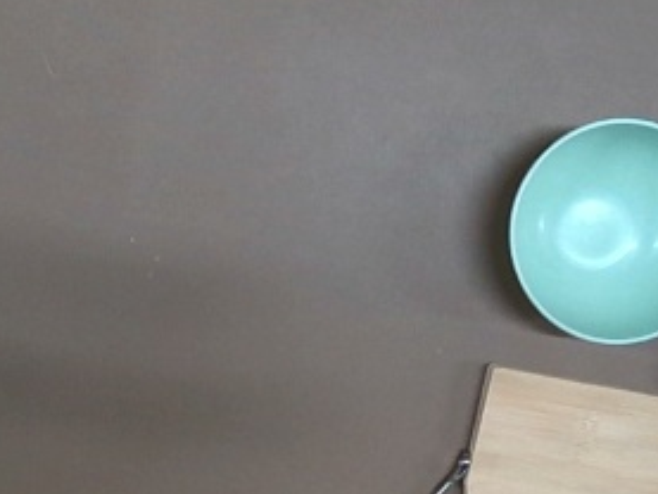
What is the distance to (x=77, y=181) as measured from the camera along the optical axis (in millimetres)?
577

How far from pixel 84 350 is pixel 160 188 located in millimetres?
114

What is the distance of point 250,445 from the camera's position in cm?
59.0

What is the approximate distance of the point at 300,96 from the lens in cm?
57.9

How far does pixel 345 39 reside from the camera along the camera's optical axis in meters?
0.58

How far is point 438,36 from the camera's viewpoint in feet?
1.90

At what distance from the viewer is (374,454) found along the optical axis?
59.3 centimetres

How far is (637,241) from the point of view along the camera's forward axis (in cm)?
57.8

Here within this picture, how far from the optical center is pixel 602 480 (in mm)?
590

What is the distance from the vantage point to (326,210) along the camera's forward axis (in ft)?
1.92

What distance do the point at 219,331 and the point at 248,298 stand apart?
0.03 m

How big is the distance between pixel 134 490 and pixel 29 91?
26.1cm

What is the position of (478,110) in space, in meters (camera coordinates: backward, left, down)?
(-0.583, -0.094, -0.086)

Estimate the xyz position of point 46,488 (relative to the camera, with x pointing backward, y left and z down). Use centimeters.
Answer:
(-58.7, 18.3, 15.6)

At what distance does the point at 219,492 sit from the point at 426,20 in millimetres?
329

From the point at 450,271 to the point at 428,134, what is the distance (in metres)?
0.09

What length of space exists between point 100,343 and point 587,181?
32.3 centimetres

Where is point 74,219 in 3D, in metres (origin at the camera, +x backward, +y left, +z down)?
(-0.578, 0.159, -0.017)
